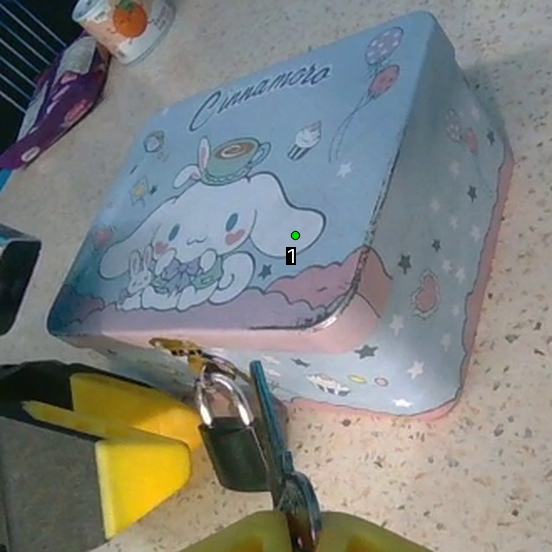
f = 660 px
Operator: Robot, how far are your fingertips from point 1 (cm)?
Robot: around 13.1 centimetres
